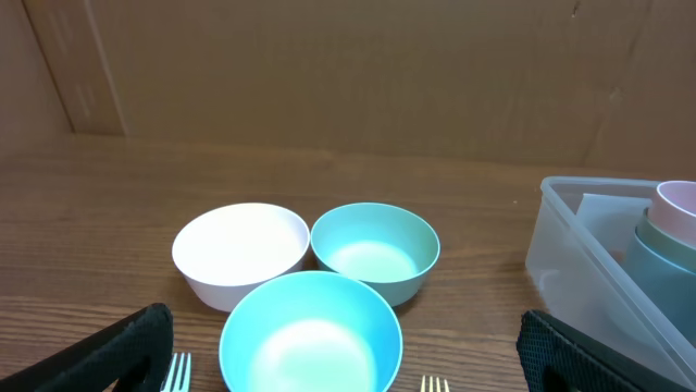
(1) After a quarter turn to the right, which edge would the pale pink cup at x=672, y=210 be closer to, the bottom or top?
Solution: Bottom
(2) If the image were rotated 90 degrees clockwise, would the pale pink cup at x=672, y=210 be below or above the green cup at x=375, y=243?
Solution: Below
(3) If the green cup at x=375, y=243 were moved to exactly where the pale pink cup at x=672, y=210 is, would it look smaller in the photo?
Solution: No
